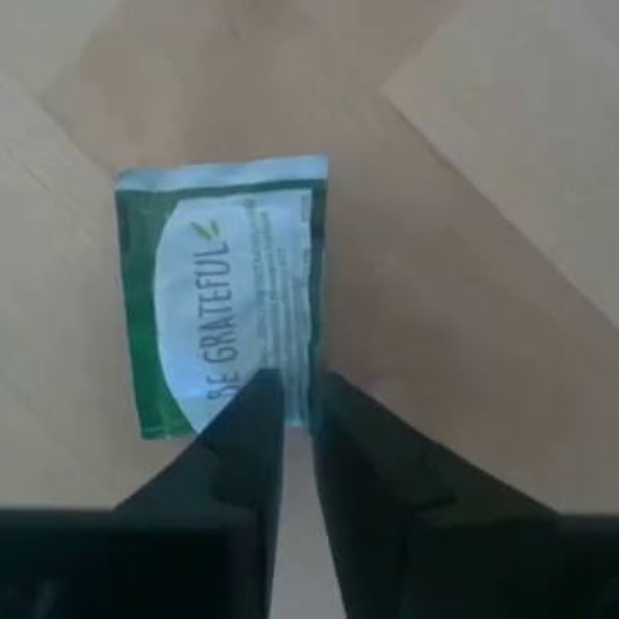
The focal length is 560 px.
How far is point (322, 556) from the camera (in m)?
0.108
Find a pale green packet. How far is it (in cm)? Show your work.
Location: (220, 220)
Edges: (125, 305), (321, 290)
Span in pixels = sqrt((321 - 125)**2 + (305 - 290)**2) = 197 px
True span ~ 3.6 cm
Distance from the camera = focal length * true span / span in pixels = 560 * 3.6 / 197 = 10.2 cm
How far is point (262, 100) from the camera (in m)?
0.102
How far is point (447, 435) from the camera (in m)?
0.103
